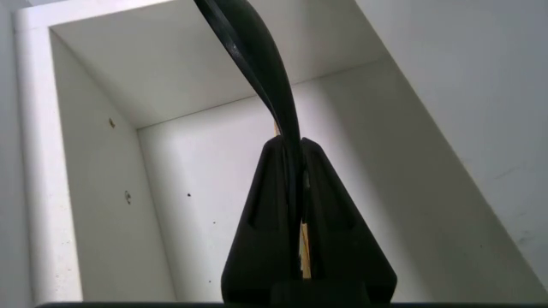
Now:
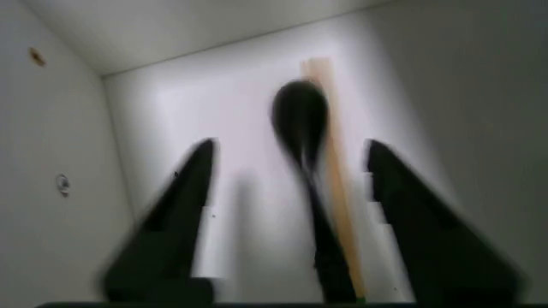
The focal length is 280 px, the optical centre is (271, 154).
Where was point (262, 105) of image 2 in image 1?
[246, 146]
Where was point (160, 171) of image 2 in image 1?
[176, 194]
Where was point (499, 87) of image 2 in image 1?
[410, 128]
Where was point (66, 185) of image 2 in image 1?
[129, 196]
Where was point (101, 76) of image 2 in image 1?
[136, 129]
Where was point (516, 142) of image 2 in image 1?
[423, 165]
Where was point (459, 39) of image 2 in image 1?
[382, 97]
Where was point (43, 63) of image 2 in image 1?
[114, 126]
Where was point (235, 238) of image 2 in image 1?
[229, 238]
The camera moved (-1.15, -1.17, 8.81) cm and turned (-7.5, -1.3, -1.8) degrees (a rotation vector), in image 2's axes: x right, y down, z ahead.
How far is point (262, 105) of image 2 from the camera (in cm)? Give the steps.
Same point in image 1: (246, 146)
Lens distortion: small
Corrected for the turn = (246, 146) rotated by (7.5, 1.3, 1.8) degrees = (253, 108)
Shift in x = 253 - 262 = -9 px, too small to triangulate
Depth by eye ~ 20.2 cm
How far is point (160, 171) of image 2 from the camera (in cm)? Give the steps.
Same point in image 1: (176, 194)
Lens distortion: small
Corrected for the turn = (176, 194) rotated by (7.5, 1.3, 1.8) degrees = (183, 154)
Shift in x = 183 - 160 = 23 px
Pixels from centre = 183 - 271 = -88 px
Depth = (focal length * move right - pixels from centre * move ahead) / shift = (280 * (-1.15) - (-88) * 8.81) / 23 = (-322 - (-775.28)) / 23 = 453.28 / 23 = 19.7 cm
